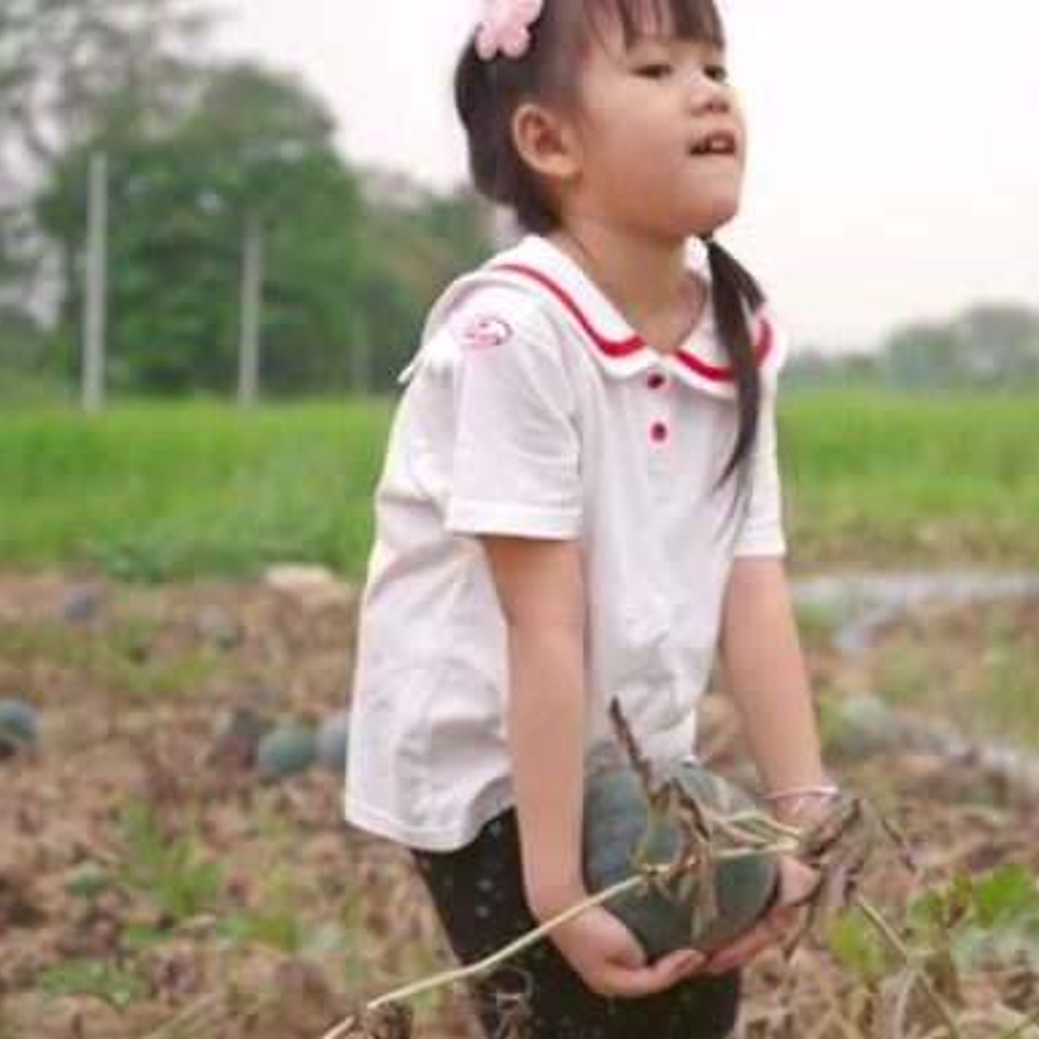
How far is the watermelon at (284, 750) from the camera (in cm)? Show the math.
Opposite edges: (253, 752), (315, 752)
Real size ≈ 12.2 cm
Size in pixels = 315 - 253 = 62 px
Focal length ≈ 1930 px
Distance from the camera = focal length · real size / size in pixels = 1930 · 12.2 / 62 = 379.8 cm
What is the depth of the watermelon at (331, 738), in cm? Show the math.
Opposite edges: (337, 711), (331, 771)
Real size ≈ 11.7 cm
Size in pixels = √((337 - 331)² + (771 - 711)²) = 60 px
Distance from the camera = focal length · real size / size in pixels = 1930 · 11.7 / 60 = 376.4 cm
